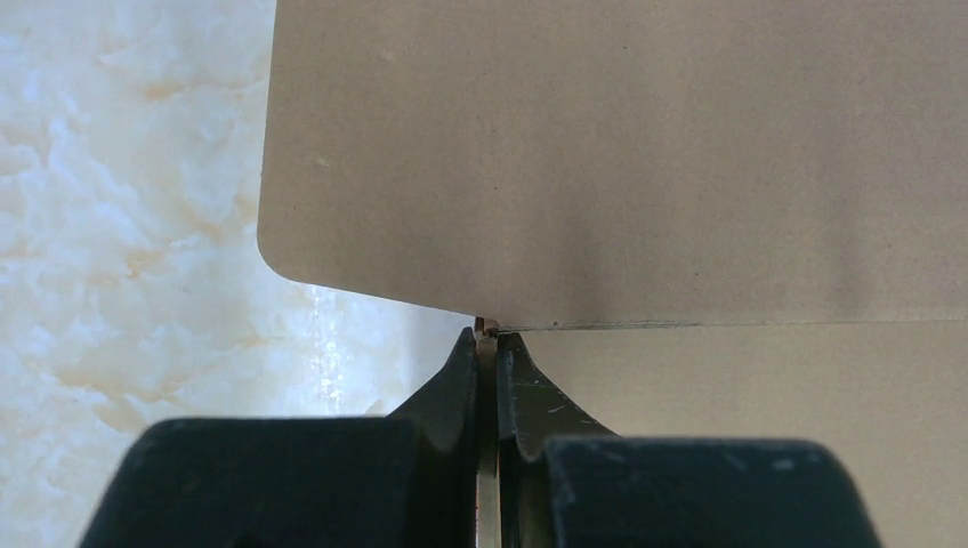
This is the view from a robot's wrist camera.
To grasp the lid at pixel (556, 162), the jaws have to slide right.
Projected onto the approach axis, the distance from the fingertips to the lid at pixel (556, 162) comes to 4.0 cm.
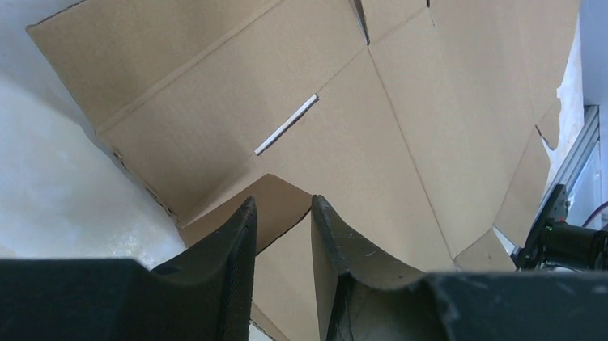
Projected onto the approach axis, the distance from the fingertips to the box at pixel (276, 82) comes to 8.9 cm.
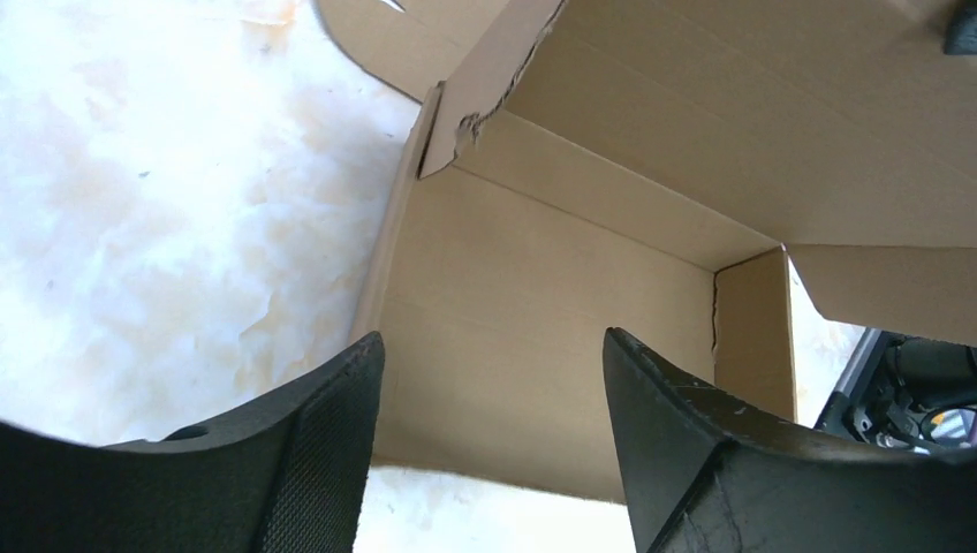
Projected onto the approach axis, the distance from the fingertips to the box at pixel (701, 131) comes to 11.4 cm.
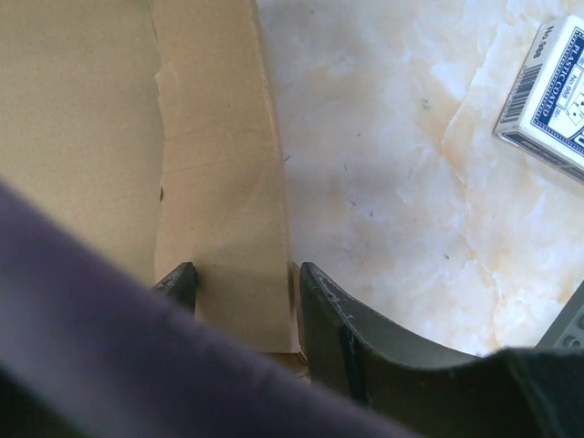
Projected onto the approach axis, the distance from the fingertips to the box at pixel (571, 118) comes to 9.6 cm.
